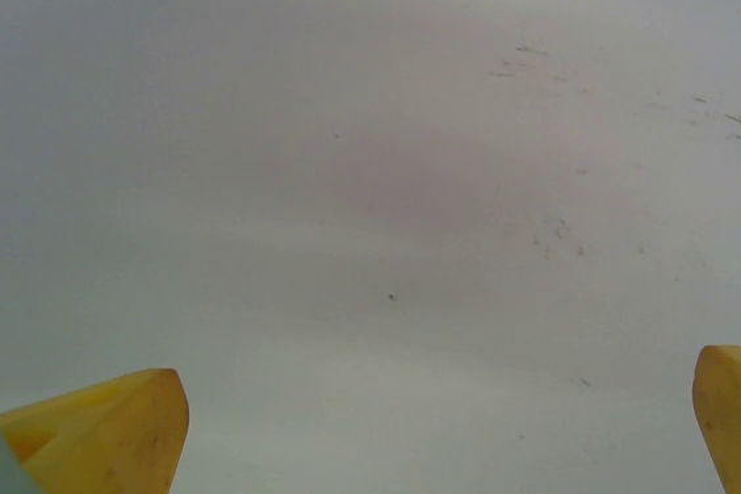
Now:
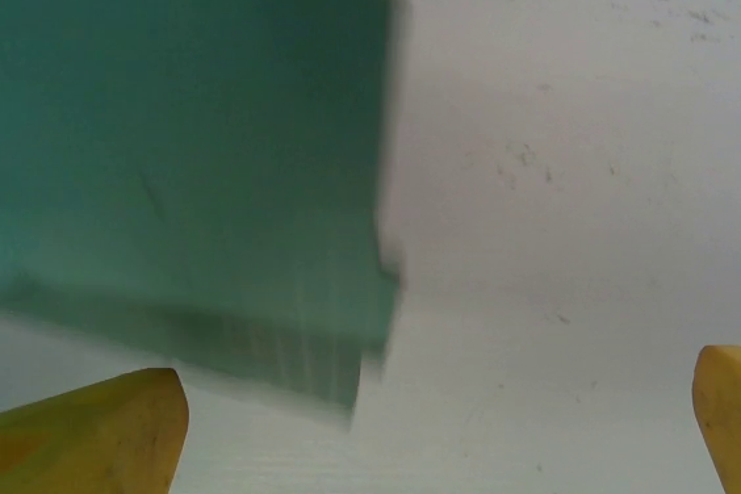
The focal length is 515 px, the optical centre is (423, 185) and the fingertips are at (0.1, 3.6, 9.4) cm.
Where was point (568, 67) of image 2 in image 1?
[606, 156]
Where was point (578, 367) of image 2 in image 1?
[597, 428]
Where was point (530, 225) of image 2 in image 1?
[559, 293]
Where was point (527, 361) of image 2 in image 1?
[546, 419]
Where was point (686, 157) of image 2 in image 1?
[716, 242]
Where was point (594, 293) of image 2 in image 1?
[617, 361]
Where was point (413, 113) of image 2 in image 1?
[460, 186]
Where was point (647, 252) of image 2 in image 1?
[672, 328]
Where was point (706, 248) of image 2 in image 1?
[732, 329]
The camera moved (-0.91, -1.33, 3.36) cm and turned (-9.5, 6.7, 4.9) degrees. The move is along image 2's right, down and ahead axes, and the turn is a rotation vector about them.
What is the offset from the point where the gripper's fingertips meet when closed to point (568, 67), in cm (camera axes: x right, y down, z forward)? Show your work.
In image 1: (606, 156)
Lens distortion: small
With the camera's turn undone = (606, 156) rotated by (9.5, -6.7, -4.9) degrees = (538, 58)
Parallax in x = 538 - 568 = -30 px
Pixels from centre = 538 - 423 = 115 px
Depth = (focal length · move right - pixels from centre · move ahead) / parallax = (515 · (-0.91) - 115 · 3.36) / (-30) = (-468.65 - 386.4) / (-30) = -855.05 / (-30) = 28.5 cm
Right of the camera = (x - centre x) · depth / focal length = (568 - 423) · 28.5 / 515 = 8.0 cm
Down from the camera = (y - centre y) · depth / focal length = (67 - 185) · 28.5 / 515 = -6.5 cm
From the fingertips = (right, down, depth) - fingertips = (8.0, -6.5, 28.5) - (0.1, 3.6, 9.4) = (7.9, -10.1, 19.1) cm
If I closed now, would that point be between the fingertips? no
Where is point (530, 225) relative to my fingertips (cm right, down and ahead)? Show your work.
In image 1: (559, 293)
Lens distortion: small
With the camera's turn undone = (559, 293) rotated by (9.5, -6.7, -4.9) degrees = (499, 196)
Parallax in x = 499 - 530 = -31 px
Pixels from centre = 499 - 423 = 76 px
Depth = (focal length · move right - pixels from centre · move ahead) / parallax = (515 · (-0.91) - 76 · 3.36) / (-31) = (-468.65 - 255.36) / (-31) = -724.01 / (-31) = 23.4 cm
Right of the camera = (x - centre x) · depth / focal length = (530 - 423) · 23.4 / 515 = 4.9 cm
Down from the camera = (y - centre y) · depth / focal length = (225 - 185) · 23.4 / 515 = 1.8 cm
From the fingertips = (right, down, depth) - fingertips = (4.9, 1.8, 23.4) - (0.1, 3.6, 9.4) = (4.8, -1.8, 14.0) cm
If I closed now, would that point be between the fingertips? no
